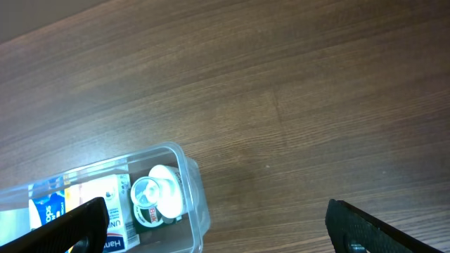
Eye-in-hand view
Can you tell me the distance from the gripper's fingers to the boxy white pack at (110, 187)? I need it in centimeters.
approx. 28.4 centimeters
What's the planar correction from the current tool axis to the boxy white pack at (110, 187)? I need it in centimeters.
left 16.2 centimeters, then down 14.3 centimeters
